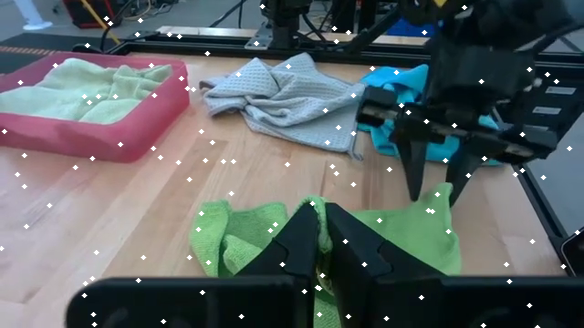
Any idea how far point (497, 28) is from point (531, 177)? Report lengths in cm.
20 cm

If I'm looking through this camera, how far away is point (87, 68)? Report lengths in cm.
48 cm

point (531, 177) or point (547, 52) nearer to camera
Point (531, 177)

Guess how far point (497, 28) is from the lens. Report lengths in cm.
26 cm

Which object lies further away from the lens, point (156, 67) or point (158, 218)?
Point (156, 67)

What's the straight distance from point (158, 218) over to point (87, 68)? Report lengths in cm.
34 cm

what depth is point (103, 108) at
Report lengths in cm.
43 cm

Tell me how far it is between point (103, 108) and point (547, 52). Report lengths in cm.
79 cm

